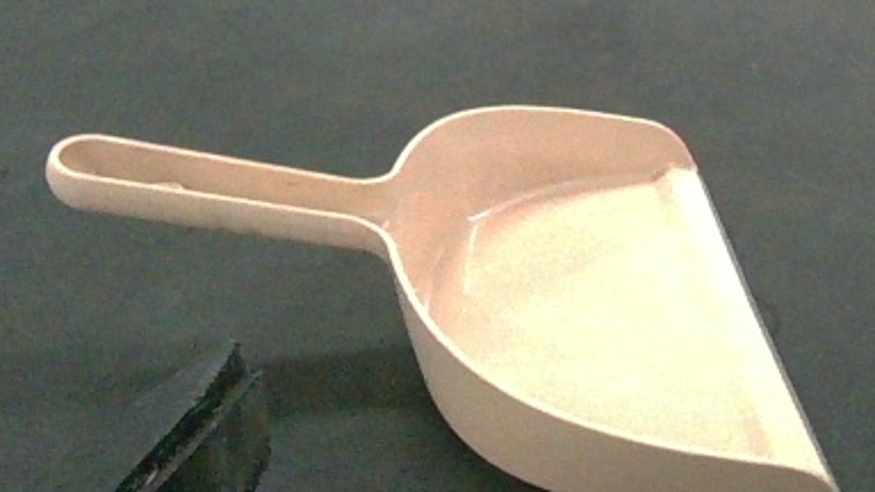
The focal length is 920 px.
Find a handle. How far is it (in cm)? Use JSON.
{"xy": [105, 174], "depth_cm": 35.4}
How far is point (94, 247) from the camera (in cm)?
44.5
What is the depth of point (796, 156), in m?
0.552
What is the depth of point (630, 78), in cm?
63.6
